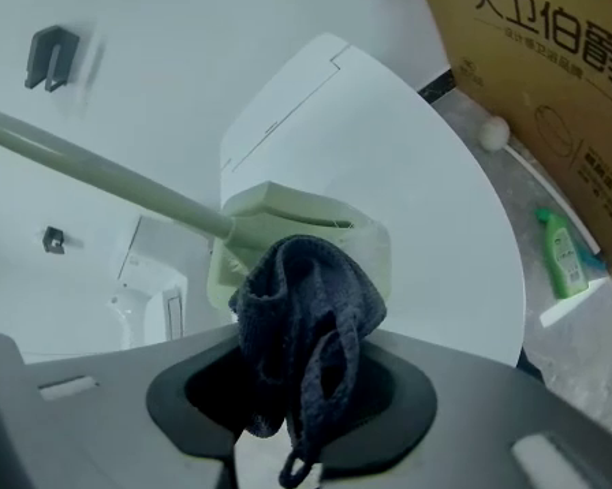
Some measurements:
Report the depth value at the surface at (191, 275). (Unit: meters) Looks like 0.734 m.
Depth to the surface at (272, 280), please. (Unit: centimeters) Depth: 8.9 cm.
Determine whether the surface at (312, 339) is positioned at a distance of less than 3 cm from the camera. Nope.
